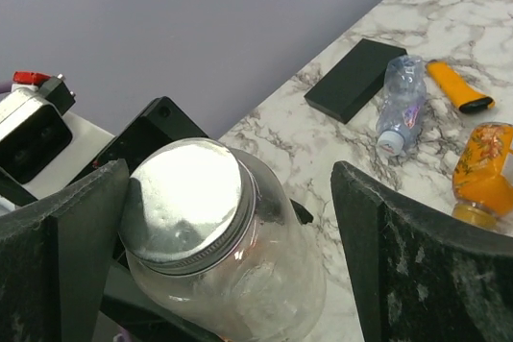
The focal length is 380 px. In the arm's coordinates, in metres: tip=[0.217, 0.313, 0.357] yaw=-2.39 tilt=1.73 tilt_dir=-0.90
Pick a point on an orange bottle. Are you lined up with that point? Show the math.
Orange bottle: at (494, 167)
Where the gripper would land if lowered vertically: (231, 171)
Gap right in the image ≈ 0.138 m
Gap up in the image ≈ 0.160 m
Image right, in the arm's axes = (cos(yaw), sin(yaw)) = (cos(-2.39), sin(-2.39)) = (-0.731, -0.683)
Image up, in the arm's axes = (-sin(yaw), cos(yaw)) = (0.683, -0.731)
Move = gap right * image right + gap up * image up = 0.138 * (-0.731, -0.683) + 0.160 * (0.683, -0.731) = (0.008, -0.211) m
Target = tip + move = (0.217, 0.313) + (0.008, -0.211) = (0.225, 0.102) m
Distance to move = sqrt(0.008^2 + (-0.211)^2) = 0.211 m
Lined up (within 0.02 m)? 0.211 >= 0.02, so no
